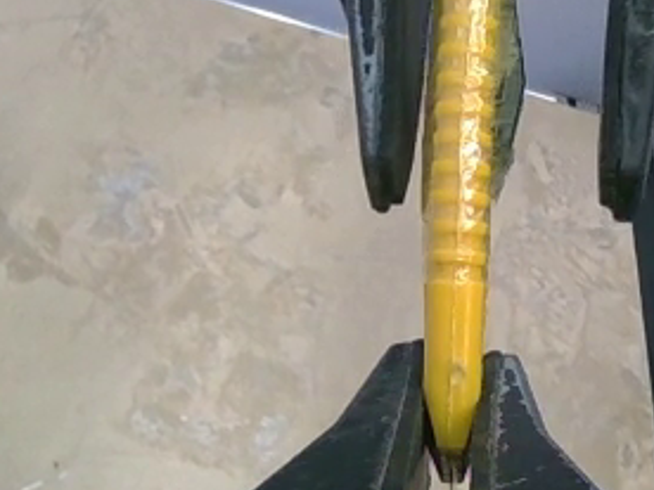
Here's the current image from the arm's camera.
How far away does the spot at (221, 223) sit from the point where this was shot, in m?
~0.586 m

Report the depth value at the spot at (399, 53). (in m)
~0.133 m

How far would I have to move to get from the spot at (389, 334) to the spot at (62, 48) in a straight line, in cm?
~30.6 cm

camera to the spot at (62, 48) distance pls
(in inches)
~26.2 in

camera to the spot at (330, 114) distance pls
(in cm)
~68.0 cm

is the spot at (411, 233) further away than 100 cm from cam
Nope

